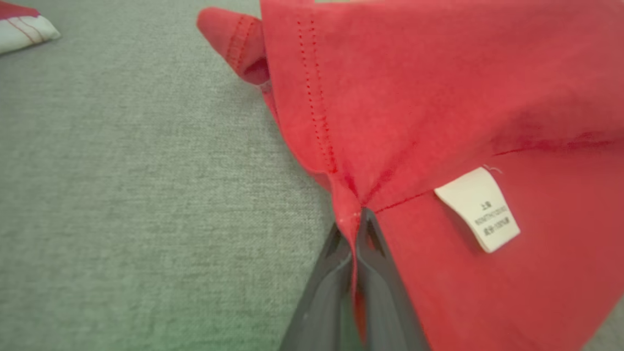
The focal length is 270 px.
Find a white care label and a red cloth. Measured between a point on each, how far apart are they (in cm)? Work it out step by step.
White care label: at (471, 194), depth ~ 11.5 cm
Red cloth: at (424, 88), depth ~ 11.6 cm
Gap in the image plane ~ 5.0 cm
Depth gap = 11.6 - 11.5 = 0.1 cm
Straight-line distance = sqrt(gap in the image plane**2 + depth gap**2) = sqrt(5.0**2 + 0.1**2) = 5.0 cm
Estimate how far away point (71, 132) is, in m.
0.106
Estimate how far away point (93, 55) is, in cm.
13.1
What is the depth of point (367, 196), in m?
0.109
